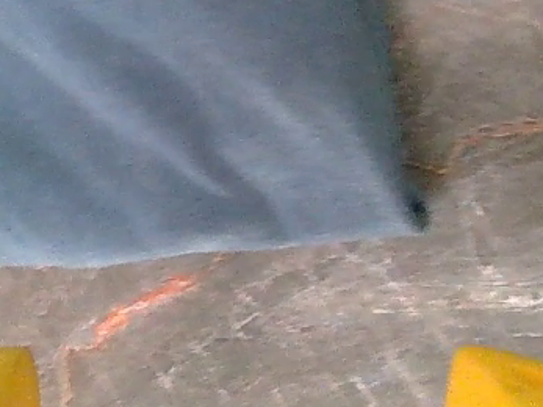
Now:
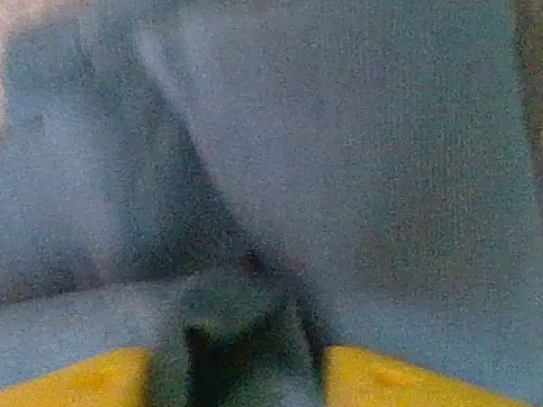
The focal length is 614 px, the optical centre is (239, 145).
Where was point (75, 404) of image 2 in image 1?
on the gripper
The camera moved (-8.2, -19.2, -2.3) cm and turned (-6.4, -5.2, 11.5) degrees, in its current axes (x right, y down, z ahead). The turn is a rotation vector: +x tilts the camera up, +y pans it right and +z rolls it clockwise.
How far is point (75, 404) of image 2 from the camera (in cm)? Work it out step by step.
Same point in image 1: it moves with the camera, so can't triangulate
Depth ≈ 7.2 cm
